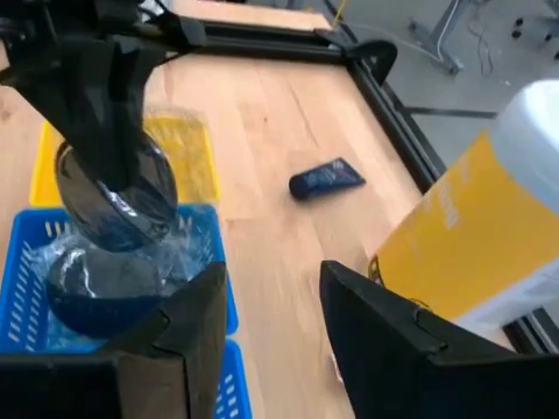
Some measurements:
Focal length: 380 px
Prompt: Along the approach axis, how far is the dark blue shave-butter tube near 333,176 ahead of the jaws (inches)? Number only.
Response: 12.8

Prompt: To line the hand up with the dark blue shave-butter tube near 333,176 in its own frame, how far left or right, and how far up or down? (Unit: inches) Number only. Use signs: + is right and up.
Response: 4.0, -2.3

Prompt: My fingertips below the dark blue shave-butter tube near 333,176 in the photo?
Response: yes

